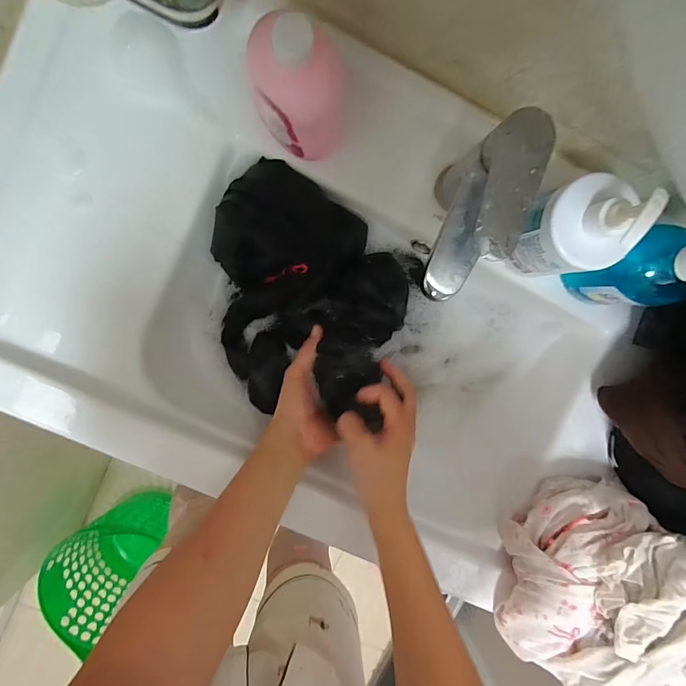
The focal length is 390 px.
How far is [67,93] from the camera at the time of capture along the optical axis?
38.0 centimetres

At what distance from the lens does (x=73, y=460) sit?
2.769 feet

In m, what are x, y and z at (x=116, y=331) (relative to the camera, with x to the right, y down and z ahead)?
(-0.248, -0.013, 0.428)

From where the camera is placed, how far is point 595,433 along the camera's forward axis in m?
0.473

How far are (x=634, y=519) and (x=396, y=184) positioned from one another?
0.439 metres

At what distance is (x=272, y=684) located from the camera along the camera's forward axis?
0.377 meters

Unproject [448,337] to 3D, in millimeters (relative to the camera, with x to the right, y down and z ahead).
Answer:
(140, -7, 526)

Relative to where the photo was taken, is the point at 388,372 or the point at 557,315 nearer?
the point at 388,372

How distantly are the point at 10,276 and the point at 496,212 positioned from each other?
0.459 metres

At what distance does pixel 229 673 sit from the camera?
384 mm

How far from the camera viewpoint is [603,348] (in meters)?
0.467

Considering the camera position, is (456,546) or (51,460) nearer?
(456,546)

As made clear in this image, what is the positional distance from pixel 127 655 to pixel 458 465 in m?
0.398

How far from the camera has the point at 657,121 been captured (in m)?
0.530

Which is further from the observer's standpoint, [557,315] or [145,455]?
[557,315]

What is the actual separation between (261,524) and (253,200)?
0.322 metres

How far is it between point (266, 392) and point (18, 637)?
1.352m

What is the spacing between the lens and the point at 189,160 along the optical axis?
41.5cm

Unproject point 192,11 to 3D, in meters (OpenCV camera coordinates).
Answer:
(-0.111, -0.243, 0.296)

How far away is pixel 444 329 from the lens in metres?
0.523

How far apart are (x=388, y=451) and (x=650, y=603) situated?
11.07 inches

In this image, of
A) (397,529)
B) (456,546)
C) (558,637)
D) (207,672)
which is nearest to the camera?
(207,672)

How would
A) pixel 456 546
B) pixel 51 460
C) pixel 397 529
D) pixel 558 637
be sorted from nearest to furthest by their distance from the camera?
pixel 397 529 → pixel 558 637 → pixel 456 546 → pixel 51 460
